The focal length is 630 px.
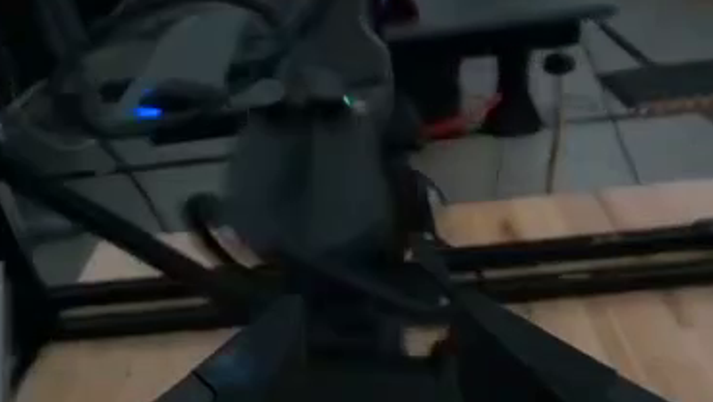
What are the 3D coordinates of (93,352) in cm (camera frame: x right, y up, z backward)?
(-26.6, -15.3, -61.3)

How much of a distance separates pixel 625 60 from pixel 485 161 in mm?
1329

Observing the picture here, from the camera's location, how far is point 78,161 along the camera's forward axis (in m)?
3.033

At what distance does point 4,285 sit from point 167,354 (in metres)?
0.171

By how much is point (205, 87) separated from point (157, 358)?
1.707 ft

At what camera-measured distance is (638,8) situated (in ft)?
13.222

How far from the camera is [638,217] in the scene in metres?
0.723

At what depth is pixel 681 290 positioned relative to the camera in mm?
617

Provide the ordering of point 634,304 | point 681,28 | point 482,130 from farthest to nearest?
point 681,28
point 482,130
point 634,304

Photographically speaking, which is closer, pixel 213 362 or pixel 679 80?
pixel 213 362

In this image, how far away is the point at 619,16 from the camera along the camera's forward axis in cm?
393.1

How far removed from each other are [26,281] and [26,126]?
3.252 metres

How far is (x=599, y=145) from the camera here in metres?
2.632

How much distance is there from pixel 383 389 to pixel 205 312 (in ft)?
1.363

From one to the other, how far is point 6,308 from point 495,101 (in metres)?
2.373

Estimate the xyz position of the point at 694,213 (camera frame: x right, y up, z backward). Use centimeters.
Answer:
(37.2, -1.4, -71.6)

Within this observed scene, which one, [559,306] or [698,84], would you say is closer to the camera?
[559,306]

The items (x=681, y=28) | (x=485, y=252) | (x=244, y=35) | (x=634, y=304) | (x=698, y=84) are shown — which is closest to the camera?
(x=634, y=304)

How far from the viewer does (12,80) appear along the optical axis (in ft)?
10.743

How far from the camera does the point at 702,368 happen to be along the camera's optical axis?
536 mm

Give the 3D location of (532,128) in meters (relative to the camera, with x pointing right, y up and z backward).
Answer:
(0.728, 0.302, -2.675)

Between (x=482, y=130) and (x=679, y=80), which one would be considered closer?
(x=482, y=130)

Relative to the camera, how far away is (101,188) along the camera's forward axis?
2.799m
